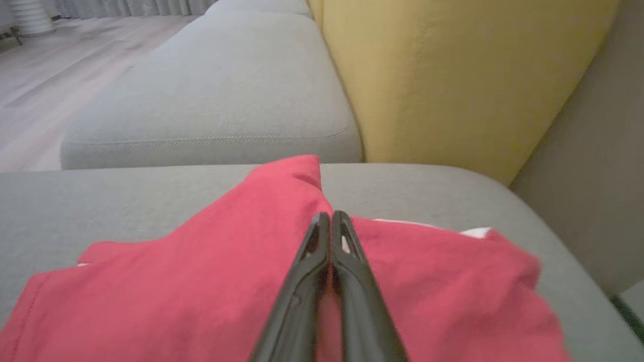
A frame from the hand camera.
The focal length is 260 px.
Input: Tell me the distance from the viewpoint to pixel (x=198, y=90). Measure in centimetres. Don't use digits.
Output: fifty-three centimetres
Input: What depth does the camera see the yellow backrest at pixel (x=455, y=66) at, in centimetres? Don't use digits.
Output: thirty-seven centimetres
Input: Which is closer to where the photo was taken from, pixel (x=411, y=280) or pixel (x=502, y=91)?
Output: pixel (x=411, y=280)
Input: Camera-to-pixel (x=589, y=232) range, in centimetres? Don't use digits.
Output: forty centimetres
Input: camera to pixel (x=512, y=60) distance pls
Measure in centimetres. Don't use digits.
Output: thirty-seven centimetres
Input: Tell me whether pixel (x=60, y=332) is closer to the camera than pixel (x=576, y=0). Reply YES or NO.
Output: YES
